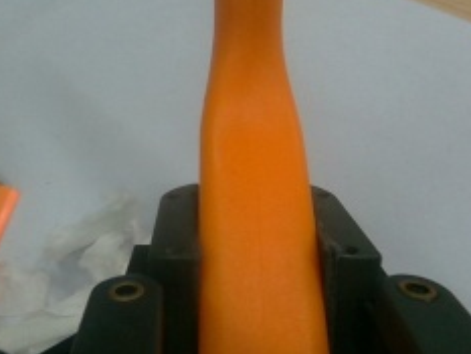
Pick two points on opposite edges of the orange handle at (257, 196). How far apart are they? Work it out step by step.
Real span ≈ 2.2 cm
Endpoints: (200, 198), (309, 195)
Span in pixels = √((309 - 200)² + (198 - 195)²) = 109 px
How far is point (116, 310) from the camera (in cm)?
6.7
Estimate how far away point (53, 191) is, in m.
0.196
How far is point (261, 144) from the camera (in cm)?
9.3
